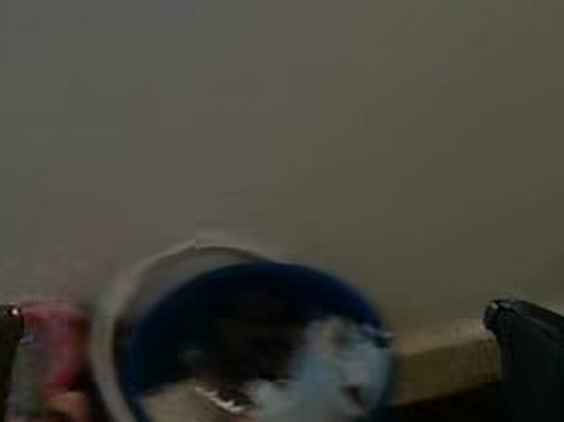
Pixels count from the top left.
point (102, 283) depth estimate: 97.2 centimetres
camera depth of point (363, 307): 94.0 centimetres
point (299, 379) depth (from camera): 90.0 centimetres
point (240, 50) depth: 82.9 centimetres
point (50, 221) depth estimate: 91.0 centimetres
